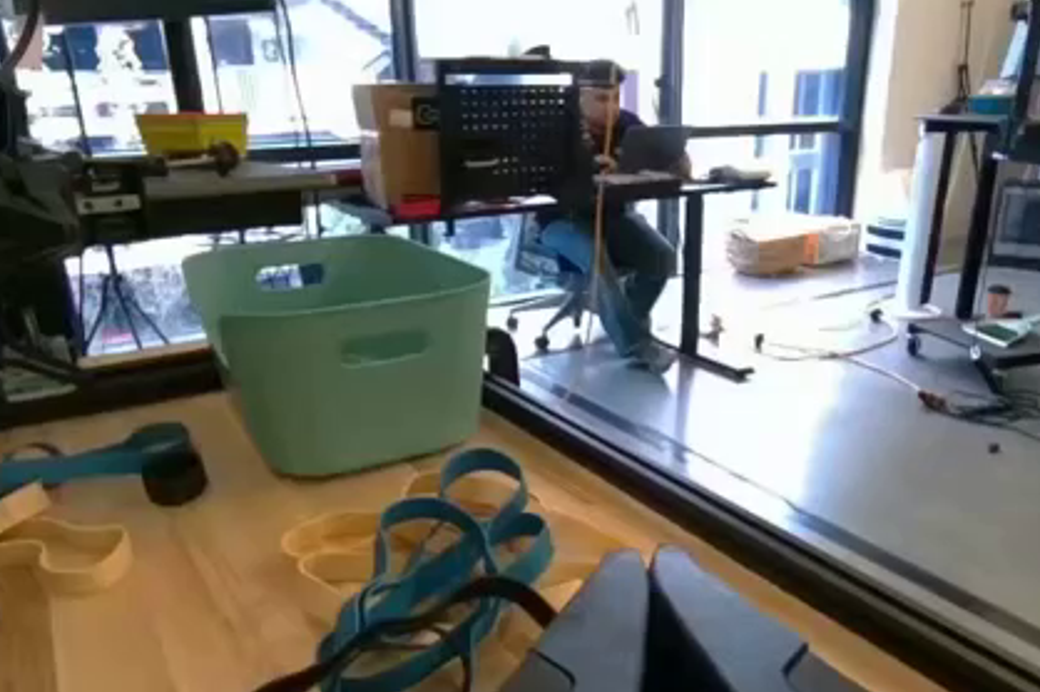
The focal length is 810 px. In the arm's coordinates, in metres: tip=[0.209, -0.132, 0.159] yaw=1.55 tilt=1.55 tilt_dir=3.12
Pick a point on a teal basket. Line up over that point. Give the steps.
Teal basket: pixel (347, 317)
Where the gripper would land: below the picture
Gap right in the picture ~ -0.148 m
Gap up in the picture ~ 0.383 m
Picture right, in the arm's axes = (cos(yaw), sin(yaw)) = (cos(1.55), sin(1.55)) = (0.021, 1.000)
Picture up, in the arm's axes = (-sin(yaw), cos(yaw)) = (-1.000, 0.021)
Move = gap right * picture right + gap up * picture up = -0.148 * (0.021, 1.000) + 0.383 * (-1.000, 0.021) = (-0.386, -0.140) m
New position = tip + move = (0.209, -0.132) + (-0.386, -0.140) = (-0.177, -0.272) m
Length of the move = sqrt((-0.386)**2 + (-0.140)**2) = 0.411 m
Lined up already (within 0.02 m)? 0.411 >= 0.02, so no
